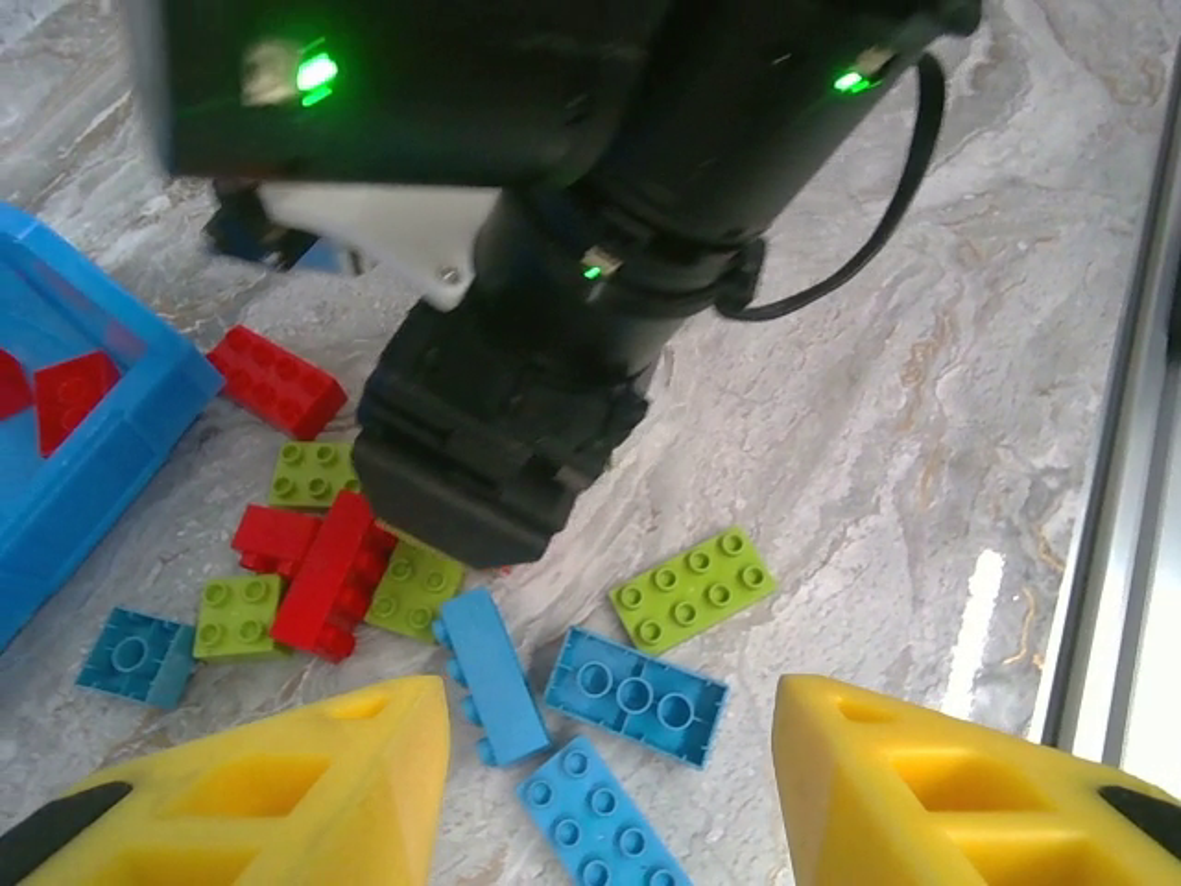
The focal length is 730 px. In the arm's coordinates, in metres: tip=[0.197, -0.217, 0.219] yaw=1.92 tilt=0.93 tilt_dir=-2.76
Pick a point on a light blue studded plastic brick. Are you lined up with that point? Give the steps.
Light blue studded plastic brick: pixel (600, 838)
Where the gripper would land if lowered straight down: (637, 789)
Error right in the picture ~ -0.012 m
Error up in the picture ~ -0.017 m
Picture right, in the arm's axes = (cos(yaw), sin(yaw)) = (cos(1.92), sin(1.92)) = (-0.342, 0.940)
Picture up, in the arm's axes = (-sin(yaw), cos(yaw)) = (-0.940, -0.342)
Move = error right * picture right + error up * picture up = -0.012 * (-0.342, 0.940) + (-0.017) * (-0.940, -0.342) = (0.020, -0.005) m
Goal = tip + move = (0.197, -0.217) + (0.020, -0.005) = (0.217, -0.222) m
Distance to move = sqrt(0.020**2 + (-0.005)**2) = 0.021 m
Lined up (within 0.02 m)? 0.021 >= 0.02, so no
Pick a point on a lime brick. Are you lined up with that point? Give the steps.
Lime brick: pixel (720, 576)
Where the gripper would land if lowered straight down: (637, 789)
Error right in the picture ~ 0.037 m
Error up in the picture ~ 0.080 m
Picture right, in the arm's axes = (cos(yaw), sin(yaw)) = (cos(1.92), sin(1.92)) = (-0.342, 0.940)
Picture up, in the arm's axes = (-sin(yaw), cos(yaw)) = (-0.940, -0.342)
Move = error right * picture right + error up * picture up = 0.037 * (-0.342, 0.940) + 0.080 * (-0.940, -0.342) = (-0.088, 0.007) m
Goal = tip + move = (0.197, -0.217) + (-0.088, 0.007) = (0.109, -0.210) m
Distance to move = sqrt((-0.088)**2 + 0.007**2) = 0.088 m
Lined up (within 0.02 m)? 0.088 >= 0.02, so no
